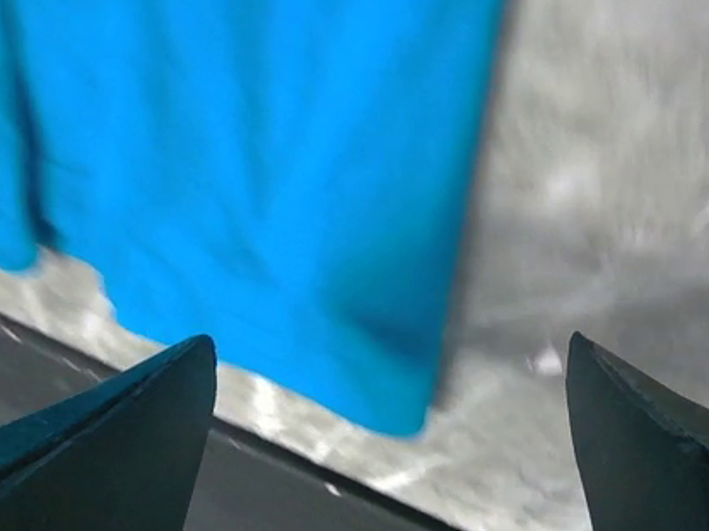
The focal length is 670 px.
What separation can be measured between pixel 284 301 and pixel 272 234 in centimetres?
2.0

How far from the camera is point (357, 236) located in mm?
165

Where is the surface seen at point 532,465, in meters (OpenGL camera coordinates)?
(0.049, -0.056, -0.183)

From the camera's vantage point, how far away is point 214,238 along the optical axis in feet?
0.609

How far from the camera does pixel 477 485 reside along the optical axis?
0.195 meters

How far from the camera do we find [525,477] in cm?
18.6

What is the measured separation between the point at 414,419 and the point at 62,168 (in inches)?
4.85

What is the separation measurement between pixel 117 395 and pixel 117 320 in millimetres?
126

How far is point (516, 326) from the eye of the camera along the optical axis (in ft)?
0.538

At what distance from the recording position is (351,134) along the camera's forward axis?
0.154m

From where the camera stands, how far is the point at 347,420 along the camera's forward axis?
0.205 meters

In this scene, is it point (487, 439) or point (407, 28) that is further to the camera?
point (487, 439)

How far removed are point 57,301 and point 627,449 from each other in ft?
0.647

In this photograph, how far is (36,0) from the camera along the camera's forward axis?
0.580ft

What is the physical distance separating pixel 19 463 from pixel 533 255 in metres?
0.111

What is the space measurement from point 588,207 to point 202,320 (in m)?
0.116

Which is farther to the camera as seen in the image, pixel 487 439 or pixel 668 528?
pixel 487 439

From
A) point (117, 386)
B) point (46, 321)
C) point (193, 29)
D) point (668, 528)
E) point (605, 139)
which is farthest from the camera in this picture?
point (46, 321)

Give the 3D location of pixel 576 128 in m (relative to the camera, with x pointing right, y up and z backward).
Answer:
(0.046, 0.028, -0.136)

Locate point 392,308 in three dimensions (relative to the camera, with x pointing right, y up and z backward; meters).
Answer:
(0.010, -0.011, -0.171)

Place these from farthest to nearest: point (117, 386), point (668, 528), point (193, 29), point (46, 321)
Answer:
point (46, 321) → point (193, 29) → point (117, 386) → point (668, 528)

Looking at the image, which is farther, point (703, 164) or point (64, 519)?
point (703, 164)

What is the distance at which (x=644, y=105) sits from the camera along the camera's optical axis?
0.128m
